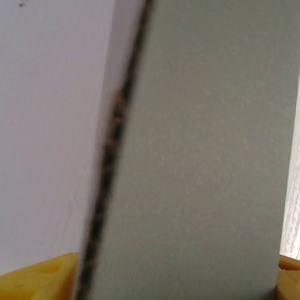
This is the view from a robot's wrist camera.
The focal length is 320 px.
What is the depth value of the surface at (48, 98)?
about 17.2 centimetres

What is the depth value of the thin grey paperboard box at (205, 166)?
about 6.5 centimetres

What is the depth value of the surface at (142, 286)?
about 6.3 centimetres

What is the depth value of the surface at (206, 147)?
about 6.5 centimetres

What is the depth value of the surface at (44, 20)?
about 17.4 centimetres

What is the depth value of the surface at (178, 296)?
about 6.4 centimetres

